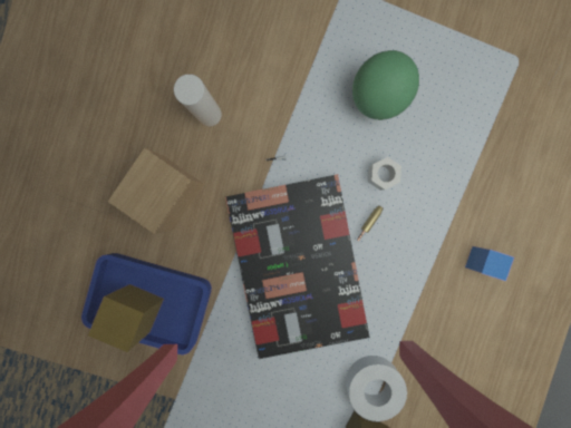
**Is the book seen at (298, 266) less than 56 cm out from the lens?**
Yes

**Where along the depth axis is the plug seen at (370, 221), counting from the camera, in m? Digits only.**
0.303

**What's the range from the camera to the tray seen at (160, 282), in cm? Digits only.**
31.4

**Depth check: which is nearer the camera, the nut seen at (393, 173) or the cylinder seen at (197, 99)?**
cylinder

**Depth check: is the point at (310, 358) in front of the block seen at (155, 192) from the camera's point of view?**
No

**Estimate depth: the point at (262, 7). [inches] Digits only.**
12.2

